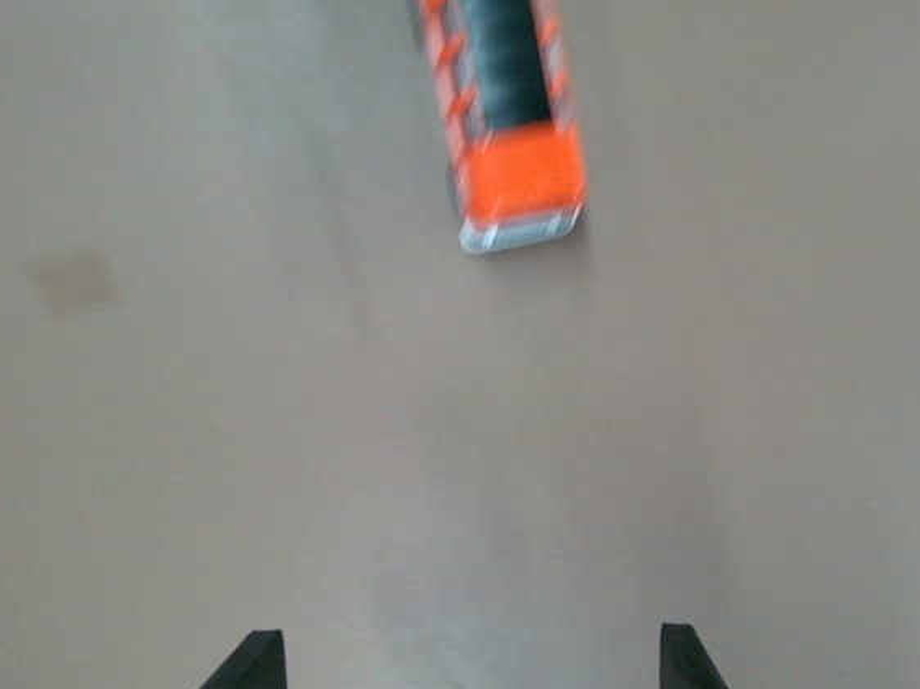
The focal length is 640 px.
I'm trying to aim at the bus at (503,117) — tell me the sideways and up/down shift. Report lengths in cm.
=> That's 0.6 centimetres right and 15.9 centimetres up.
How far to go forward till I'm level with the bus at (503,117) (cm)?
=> 8.1 centimetres or so.
